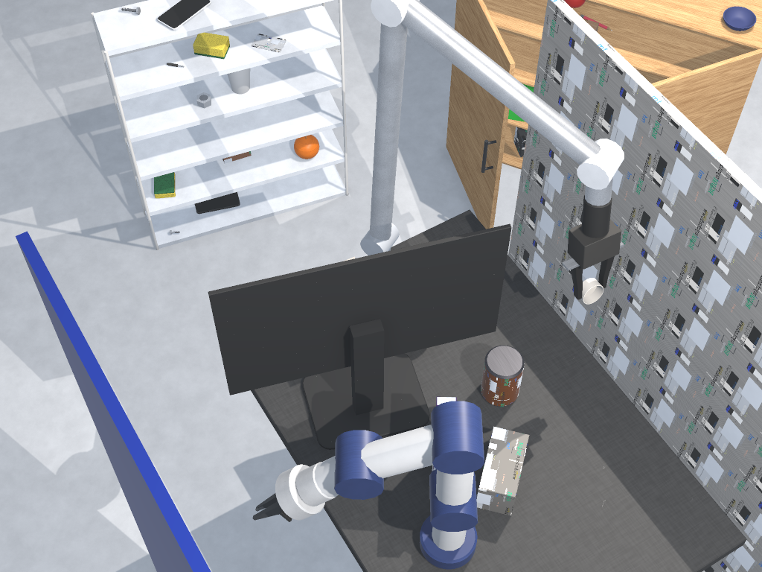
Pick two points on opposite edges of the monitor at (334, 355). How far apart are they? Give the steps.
Actual size: about 50.0 cm
Endpoints: (227, 380), (497, 319)
Size in pixels = sqrt((497 - 227)^2 + (380 - 319)^2) = 277 px
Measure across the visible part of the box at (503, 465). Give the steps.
Actual size: about 14.6 cm
Endpoints: (493, 510), (511, 431)
Size in pixels = sqrt((511 - 493)^2 + (510 - 431)^2) = 81 px
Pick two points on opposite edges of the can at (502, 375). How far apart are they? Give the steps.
Actual size: about 7.0 cm
Endpoints: (483, 373), (521, 378)
Size in pixels = sqrt((521 - 483)^2 + (378 - 373)^2) = 38 px
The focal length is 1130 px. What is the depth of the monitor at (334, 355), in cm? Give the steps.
Distance from the camera = focal length * actual size / size in pixels = 1130 * 50.0 / 277 = 204.0 cm
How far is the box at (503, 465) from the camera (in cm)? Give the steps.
Distance from the camera = focal length * actual size / size in pixels = 1130 * 14.6 / 81 = 203.7 cm
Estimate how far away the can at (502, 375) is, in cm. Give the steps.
Distance from the camera = focal length * actual size / size in pixels = 1130 * 7.0 / 38 = 208.2 cm
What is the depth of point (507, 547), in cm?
200.7
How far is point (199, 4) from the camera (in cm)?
297.0
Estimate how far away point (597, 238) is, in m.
1.890
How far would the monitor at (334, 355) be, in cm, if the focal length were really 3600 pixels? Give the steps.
Distance from the camera = focal length * actual size / size in pixels = 3600 * 50.0 / 277 = 649.8 cm
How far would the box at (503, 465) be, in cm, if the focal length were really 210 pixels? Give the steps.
Distance from the camera = focal length * actual size / size in pixels = 210 * 14.6 / 81 = 37.9 cm
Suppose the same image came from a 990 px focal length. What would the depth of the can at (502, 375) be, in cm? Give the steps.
Distance from the camera = focal length * actual size / size in pixels = 990 * 7.0 / 38 = 182.4 cm
